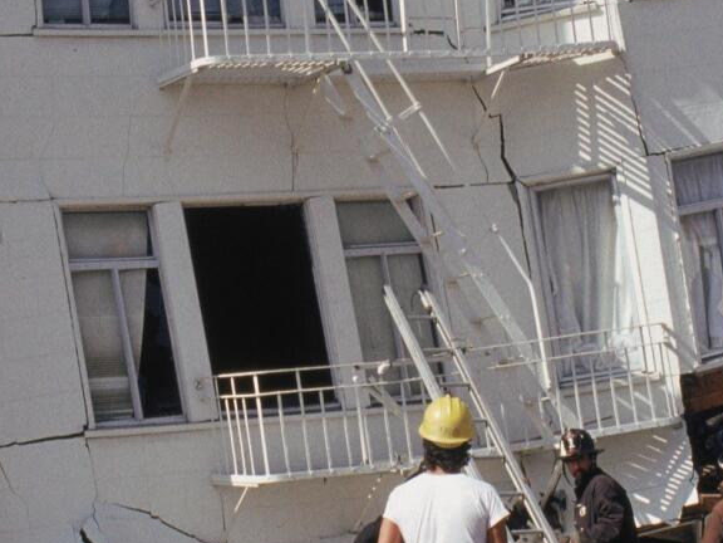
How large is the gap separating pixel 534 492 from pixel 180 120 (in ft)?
12.9

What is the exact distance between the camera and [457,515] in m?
8.43

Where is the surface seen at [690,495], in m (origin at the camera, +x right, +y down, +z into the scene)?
(2.56, 1.74, 15.39)

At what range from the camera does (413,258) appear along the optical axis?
52.5 ft

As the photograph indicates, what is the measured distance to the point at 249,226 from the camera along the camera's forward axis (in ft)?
51.2

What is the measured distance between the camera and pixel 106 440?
14594 millimetres

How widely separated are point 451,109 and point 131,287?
2.96 metres

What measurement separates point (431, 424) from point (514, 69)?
7.57 m

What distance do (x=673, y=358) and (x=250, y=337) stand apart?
3.34m

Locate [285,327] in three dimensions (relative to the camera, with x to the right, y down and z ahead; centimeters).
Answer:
(-60, 44, 1560)

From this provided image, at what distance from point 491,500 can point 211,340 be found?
23.0 ft

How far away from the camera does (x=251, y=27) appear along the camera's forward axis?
15.5 m

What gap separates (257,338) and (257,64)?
7.25 feet

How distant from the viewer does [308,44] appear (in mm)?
15338

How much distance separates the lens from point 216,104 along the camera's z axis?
15235 millimetres

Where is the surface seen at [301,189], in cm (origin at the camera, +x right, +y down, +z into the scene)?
(-47, -64, 1552)

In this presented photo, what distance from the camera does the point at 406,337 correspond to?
14.9m

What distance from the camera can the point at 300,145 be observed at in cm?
1554
